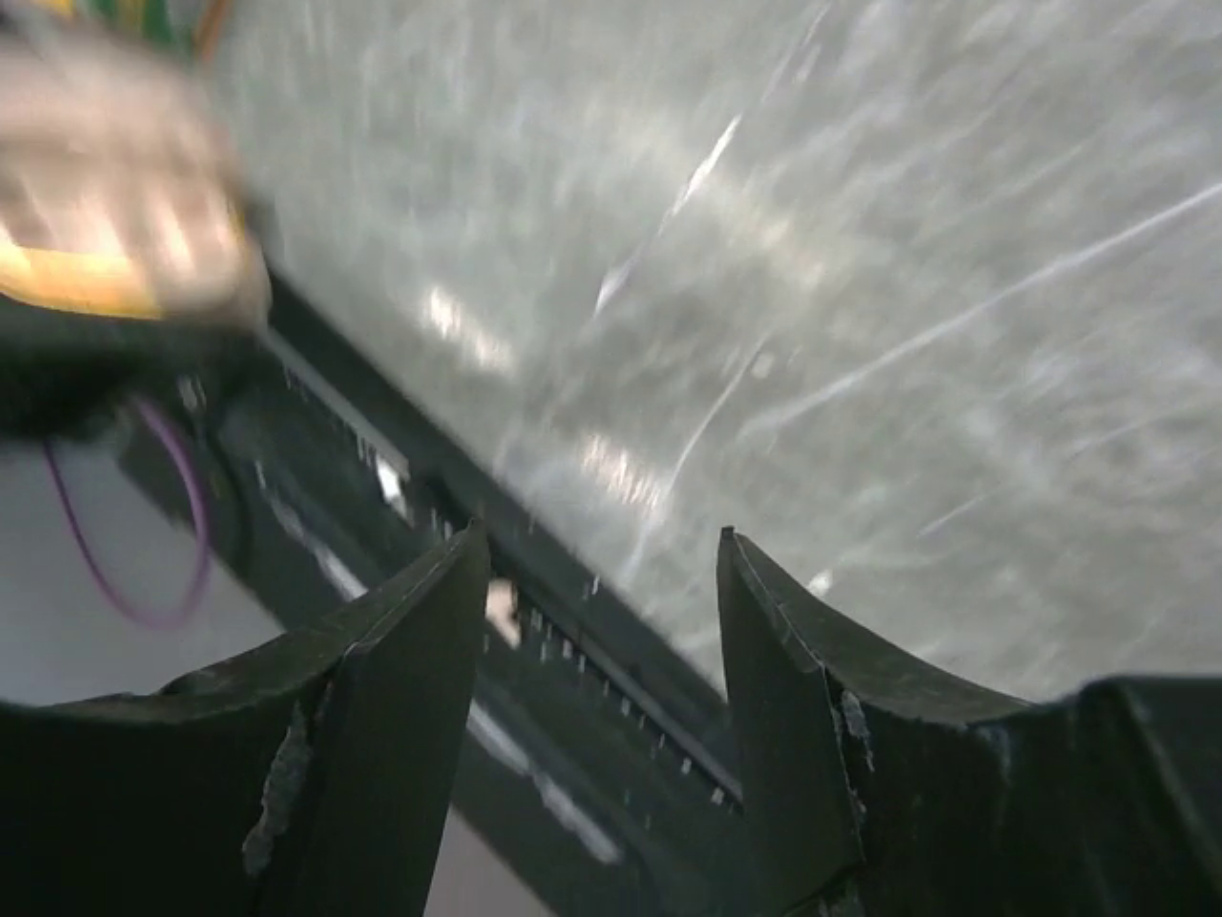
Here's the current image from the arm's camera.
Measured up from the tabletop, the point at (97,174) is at 25 cm.
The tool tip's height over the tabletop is 22 cm.
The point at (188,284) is 24 cm above the tabletop.
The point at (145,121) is 25 cm above the tabletop.
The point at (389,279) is 0 cm above the tabletop.
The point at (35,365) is 25 cm above the tabletop.
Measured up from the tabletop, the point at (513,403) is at 0 cm.
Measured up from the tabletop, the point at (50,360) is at 25 cm.
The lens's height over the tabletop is 36 cm.
